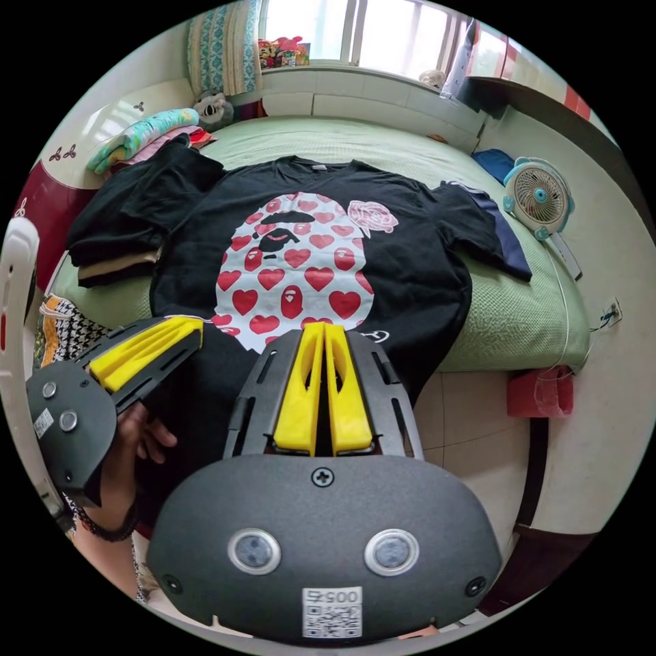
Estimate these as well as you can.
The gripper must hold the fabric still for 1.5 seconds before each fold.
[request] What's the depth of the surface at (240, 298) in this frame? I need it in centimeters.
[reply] Roughly 26.0cm.
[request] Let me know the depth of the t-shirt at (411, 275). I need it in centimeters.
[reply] Approximately 27.0cm.
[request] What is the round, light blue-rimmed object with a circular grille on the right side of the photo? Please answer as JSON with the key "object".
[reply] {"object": "fan"}
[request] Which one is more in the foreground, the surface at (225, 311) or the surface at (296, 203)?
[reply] The surface at (225, 311), I think.
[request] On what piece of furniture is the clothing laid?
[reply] A bed
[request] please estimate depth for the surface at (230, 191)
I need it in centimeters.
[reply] Depth: 33.8cm.
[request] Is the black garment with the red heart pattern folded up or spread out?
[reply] Spread out
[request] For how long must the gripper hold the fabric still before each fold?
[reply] 1.5 seconds
